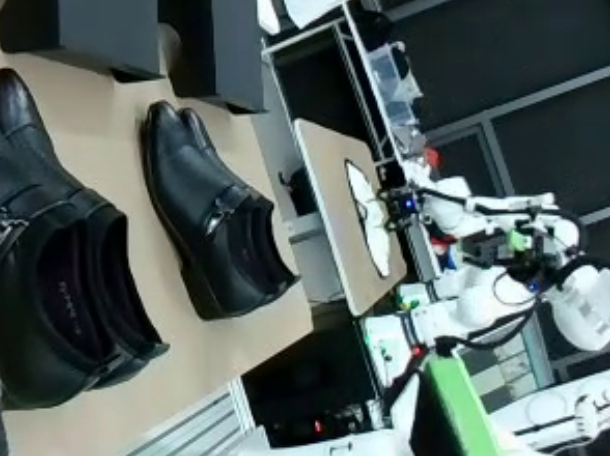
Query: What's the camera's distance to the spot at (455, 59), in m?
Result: Around 4.550 m.
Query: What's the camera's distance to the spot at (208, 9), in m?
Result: Around 1.005 m.
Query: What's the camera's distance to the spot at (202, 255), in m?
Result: Around 0.848 m.
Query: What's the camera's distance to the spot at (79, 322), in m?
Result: Around 0.494 m.
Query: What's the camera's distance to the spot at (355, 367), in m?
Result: Around 2.110 m.
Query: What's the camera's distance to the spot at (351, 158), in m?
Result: Around 2.765 m.
